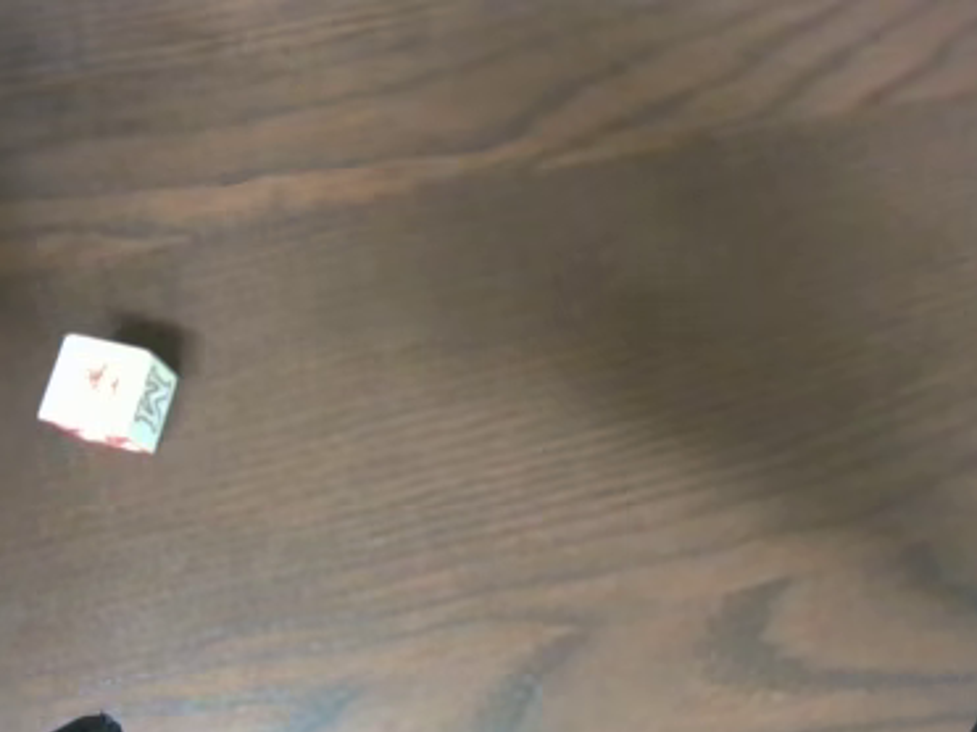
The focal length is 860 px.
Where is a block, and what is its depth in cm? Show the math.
Location: (111, 385)
Opposite edges: (94, 442), (125, 347)
Size in pixels = sqrt((125 - 94)**2 + (442 - 347)**2) = 100 px
Actual size ~ 3.3 cm
Depth = focal length * actual size / size in pixels = 860 * 3.3 / 100 = 28.4 cm
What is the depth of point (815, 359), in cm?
33.6
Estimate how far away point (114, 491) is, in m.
0.31
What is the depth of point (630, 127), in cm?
35.1
